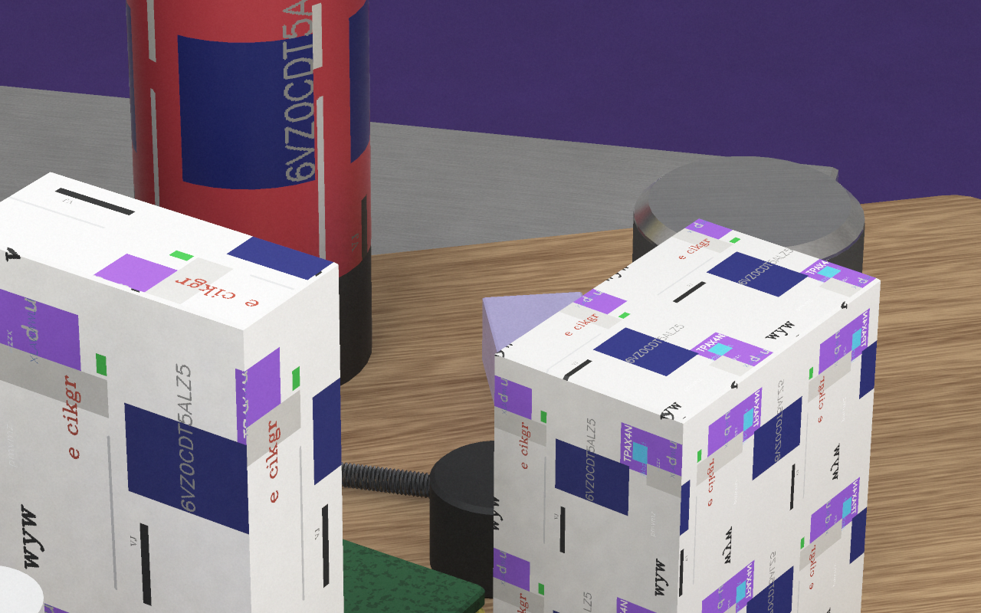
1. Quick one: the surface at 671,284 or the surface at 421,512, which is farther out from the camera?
the surface at 421,512
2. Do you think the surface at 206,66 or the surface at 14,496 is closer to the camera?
the surface at 14,496
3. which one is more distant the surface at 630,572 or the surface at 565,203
the surface at 565,203
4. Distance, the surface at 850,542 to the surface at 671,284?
9.1 centimeters
